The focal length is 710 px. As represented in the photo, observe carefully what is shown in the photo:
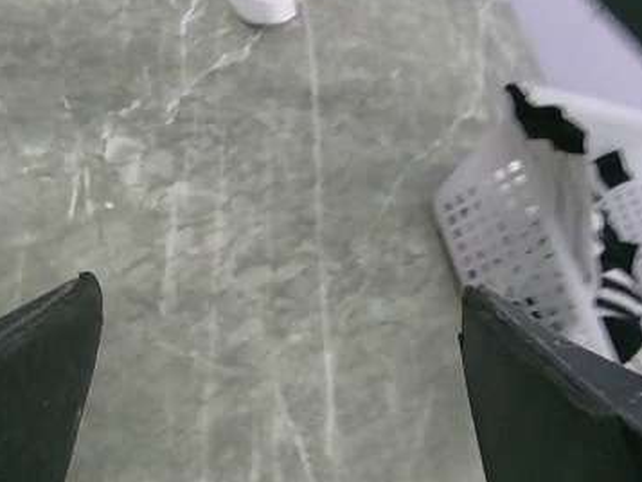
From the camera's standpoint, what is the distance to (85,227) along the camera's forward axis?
0.330 meters

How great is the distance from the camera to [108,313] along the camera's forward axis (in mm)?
323

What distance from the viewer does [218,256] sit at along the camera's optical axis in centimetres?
37.9

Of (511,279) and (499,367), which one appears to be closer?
(499,367)

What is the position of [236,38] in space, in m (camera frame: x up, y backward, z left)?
(0.132, -0.455, 0.055)

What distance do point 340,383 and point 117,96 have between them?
0.202 meters

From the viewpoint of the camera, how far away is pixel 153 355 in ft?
1.084

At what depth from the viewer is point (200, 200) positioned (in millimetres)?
384

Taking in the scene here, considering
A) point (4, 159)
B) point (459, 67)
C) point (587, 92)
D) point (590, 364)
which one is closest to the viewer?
point (590, 364)

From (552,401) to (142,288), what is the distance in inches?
10.66

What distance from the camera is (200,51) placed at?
1.403 ft

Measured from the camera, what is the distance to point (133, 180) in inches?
14.13

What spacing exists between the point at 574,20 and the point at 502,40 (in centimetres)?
10.9

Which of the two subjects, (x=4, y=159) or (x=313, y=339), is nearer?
(x=4, y=159)

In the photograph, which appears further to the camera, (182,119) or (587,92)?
(587,92)

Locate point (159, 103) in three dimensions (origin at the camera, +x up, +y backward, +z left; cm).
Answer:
(7.7, -38.9, 9.1)

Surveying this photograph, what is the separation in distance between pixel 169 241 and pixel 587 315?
241 mm

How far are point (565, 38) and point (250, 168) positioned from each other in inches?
21.34

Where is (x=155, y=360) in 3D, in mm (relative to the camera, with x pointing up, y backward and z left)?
(-56, -330, 78)

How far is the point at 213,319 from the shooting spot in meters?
0.362

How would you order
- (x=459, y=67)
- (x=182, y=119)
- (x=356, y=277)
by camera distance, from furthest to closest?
(x=459, y=67), (x=356, y=277), (x=182, y=119)

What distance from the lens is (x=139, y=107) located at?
0.378 m

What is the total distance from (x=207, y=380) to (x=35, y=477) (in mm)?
233
